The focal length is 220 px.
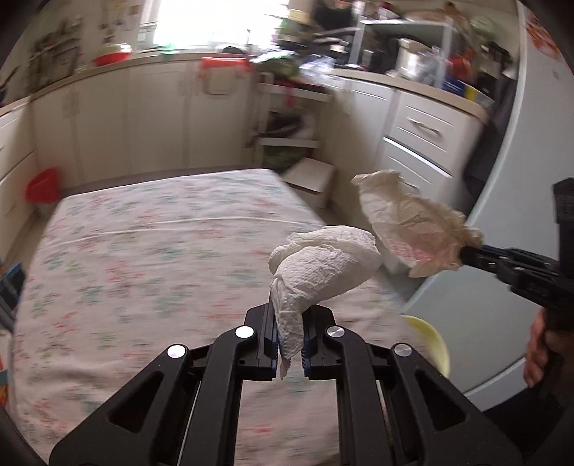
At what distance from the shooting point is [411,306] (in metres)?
0.599

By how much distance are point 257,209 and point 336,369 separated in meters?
0.318

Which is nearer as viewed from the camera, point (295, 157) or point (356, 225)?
point (356, 225)

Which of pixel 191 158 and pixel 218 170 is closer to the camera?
pixel 191 158

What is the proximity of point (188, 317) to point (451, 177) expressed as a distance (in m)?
0.781

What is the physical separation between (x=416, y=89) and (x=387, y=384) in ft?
2.896

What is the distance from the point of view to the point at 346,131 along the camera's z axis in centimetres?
98.5

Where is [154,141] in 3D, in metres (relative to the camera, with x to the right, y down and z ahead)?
(-0.746, -0.524, 1.019)

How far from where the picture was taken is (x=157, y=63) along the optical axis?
74.3 centimetres

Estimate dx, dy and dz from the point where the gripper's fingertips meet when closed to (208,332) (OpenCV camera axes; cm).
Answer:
(-7.4, 6.0, 5.7)

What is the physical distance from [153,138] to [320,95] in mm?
944

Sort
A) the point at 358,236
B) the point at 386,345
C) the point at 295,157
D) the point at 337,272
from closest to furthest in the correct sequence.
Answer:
the point at 337,272 < the point at 358,236 < the point at 386,345 < the point at 295,157

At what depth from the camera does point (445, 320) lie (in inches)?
18.99

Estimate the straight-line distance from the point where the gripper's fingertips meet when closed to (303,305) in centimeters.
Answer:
4.8

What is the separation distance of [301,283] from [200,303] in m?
0.166

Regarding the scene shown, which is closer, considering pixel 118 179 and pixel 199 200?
pixel 199 200

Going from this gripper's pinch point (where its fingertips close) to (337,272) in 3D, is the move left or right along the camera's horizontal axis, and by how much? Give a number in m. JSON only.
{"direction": "right", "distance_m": 0.023}

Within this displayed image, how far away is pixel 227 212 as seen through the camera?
34.6 centimetres

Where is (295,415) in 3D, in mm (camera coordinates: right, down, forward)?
(8, 149, 135)

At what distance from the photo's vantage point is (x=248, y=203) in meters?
0.372

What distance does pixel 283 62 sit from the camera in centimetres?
81.8

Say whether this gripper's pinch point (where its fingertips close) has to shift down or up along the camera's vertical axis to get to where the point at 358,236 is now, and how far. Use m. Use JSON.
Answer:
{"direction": "up", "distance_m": 0.033}

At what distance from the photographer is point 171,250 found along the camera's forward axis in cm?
26.1

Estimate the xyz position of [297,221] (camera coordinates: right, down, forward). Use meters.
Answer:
(0.019, -0.019, 0.353)

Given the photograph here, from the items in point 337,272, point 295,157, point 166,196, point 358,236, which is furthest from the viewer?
point 295,157

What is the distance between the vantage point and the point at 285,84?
0.880 meters

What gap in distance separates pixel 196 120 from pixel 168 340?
47.70 inches
